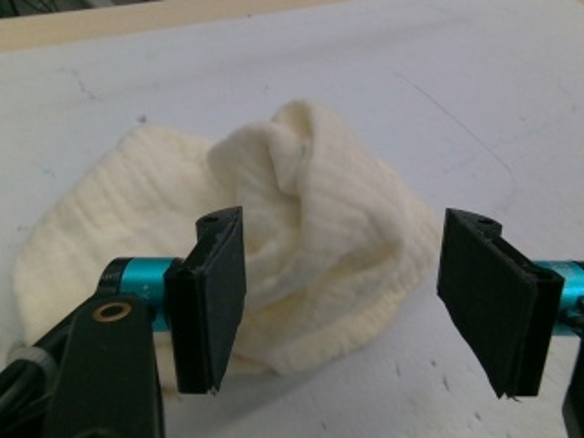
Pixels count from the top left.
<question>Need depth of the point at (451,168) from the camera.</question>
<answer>24.8 cm or so.</answer>
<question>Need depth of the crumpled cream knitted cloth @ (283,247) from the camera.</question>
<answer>11.2 cm or so.</answer>
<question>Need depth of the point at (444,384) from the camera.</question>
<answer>16.4 cm or so.</answer>
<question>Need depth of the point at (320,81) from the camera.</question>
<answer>28.6 cm or so.</answer>
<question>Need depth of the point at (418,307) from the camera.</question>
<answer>18.4 cm or so.</answer>
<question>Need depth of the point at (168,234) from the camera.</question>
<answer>15.8 cm or so.</answer>
